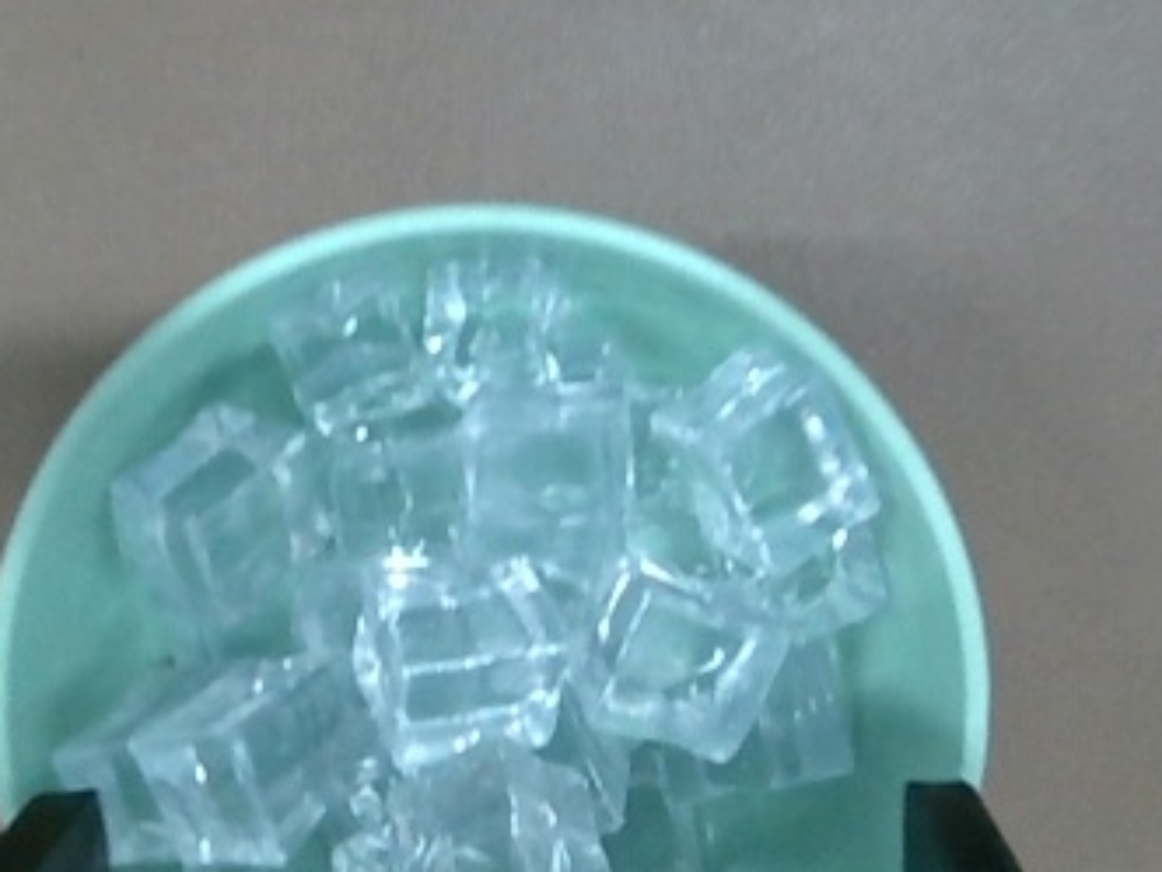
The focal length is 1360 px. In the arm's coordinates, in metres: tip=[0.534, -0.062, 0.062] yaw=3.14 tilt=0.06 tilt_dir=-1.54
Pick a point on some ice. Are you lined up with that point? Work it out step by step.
Ice: pixel (484, 684)
Spot straight below the gripper: (518, 729)
Offset right in the image: about -0.005 m
Offset up in the image: about 0.007 m
Image right, in the arm's axes = (cos(yaw), sin(yaw)) = (cos(3.14), sin(3.14)) = (-1.000, 0.002)
Image up, in the arm's axes = (-sin(yaw), cos(yaw)) = (-0.002, -1.000)
Move = offset right * image right + offset up * image up = -0.005 * (-1.000, 0.002) + 0.007 * (-0.002, -1.000) = (0.005, -0.007) m
New position = tip + move = (0.534, -0.062) + (0.005, -0.007) = (0.539, -0.069) m
Length of the move = sqrt(0.005^2 + (-0.007)^2) = 0.009 m
Lined up (within 0.02 m)? 0.009 < 0.02, so yes
